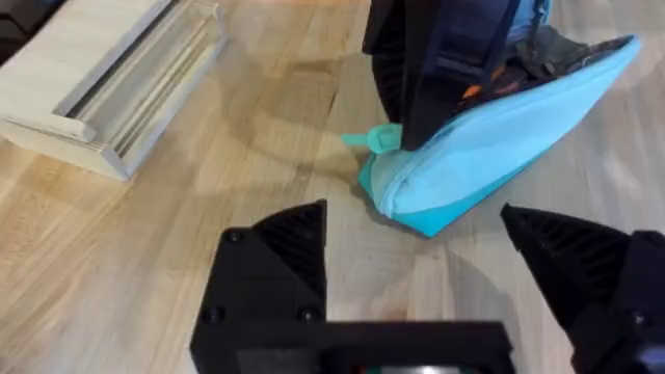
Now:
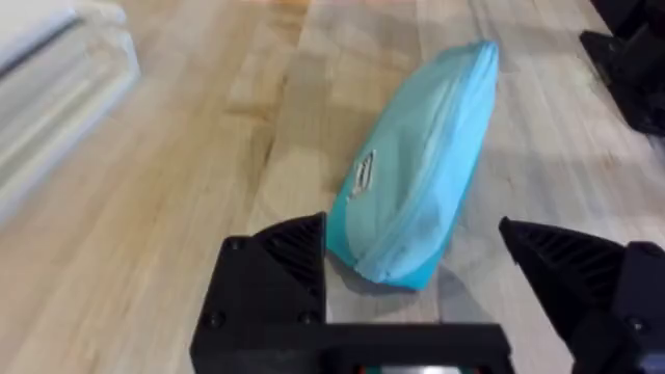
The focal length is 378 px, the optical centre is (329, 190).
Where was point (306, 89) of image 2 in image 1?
hidden
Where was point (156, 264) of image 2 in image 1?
[245, 188]
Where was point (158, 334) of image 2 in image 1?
hidden
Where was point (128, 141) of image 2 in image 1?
[221, 95]
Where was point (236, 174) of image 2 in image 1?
[305, 119]
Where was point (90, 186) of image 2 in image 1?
[196, 130]
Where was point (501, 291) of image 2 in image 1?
hidden
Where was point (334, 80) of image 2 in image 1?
hidden
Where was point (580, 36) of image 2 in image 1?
out of view
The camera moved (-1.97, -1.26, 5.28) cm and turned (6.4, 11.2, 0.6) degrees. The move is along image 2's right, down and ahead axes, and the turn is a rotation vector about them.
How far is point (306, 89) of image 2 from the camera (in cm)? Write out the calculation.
Match in image 1: hidden, so can't triangulate
Depth ≈ 35.0 cm
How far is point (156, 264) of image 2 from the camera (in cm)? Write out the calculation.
Match in image 1: (245, 188)
Lens distortion: small
Without the rotation = (245, 188) rotated by (-6.4, -11.2, -0.6) degrees = (162, 233)
Shift in y = 233 − 264 = -31 px
Pixels from centre = 233 − 190 = 43 px
Depth = (focal length × move down − pixels from centre × move ahead) / shift = (378 × (-1.26) − 43 × 5.28) / (-31) = (-476.28 − 227.04) / (-31) = -703.32 / (-31) = 22.7 cm
